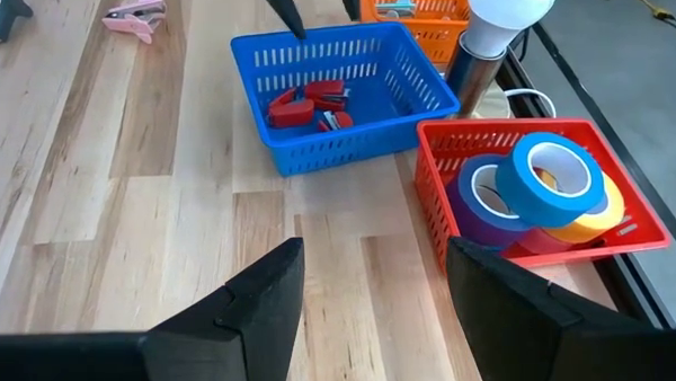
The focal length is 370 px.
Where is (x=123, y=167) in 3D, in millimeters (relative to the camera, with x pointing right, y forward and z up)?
(-161, 276, 17)

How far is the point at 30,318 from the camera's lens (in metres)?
0.21

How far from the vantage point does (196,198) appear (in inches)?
10.64

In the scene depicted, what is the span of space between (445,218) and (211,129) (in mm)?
202

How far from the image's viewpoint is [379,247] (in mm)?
268

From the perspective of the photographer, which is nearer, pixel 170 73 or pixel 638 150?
pixel 170 73

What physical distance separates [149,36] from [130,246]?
210 mm

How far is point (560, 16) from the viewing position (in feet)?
7.48

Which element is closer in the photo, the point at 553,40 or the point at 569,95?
the point at 569,95

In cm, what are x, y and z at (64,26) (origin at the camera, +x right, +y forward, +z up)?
(-26.0, 34.8, 15.6)

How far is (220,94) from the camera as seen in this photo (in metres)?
0.33

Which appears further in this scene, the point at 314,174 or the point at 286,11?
the point at 314,174

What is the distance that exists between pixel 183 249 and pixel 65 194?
0.10 metres

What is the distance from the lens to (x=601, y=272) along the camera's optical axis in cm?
27.7

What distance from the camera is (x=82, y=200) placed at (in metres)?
0.26

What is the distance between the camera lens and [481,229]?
0.24 metres

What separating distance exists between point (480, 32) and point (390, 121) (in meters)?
0.09
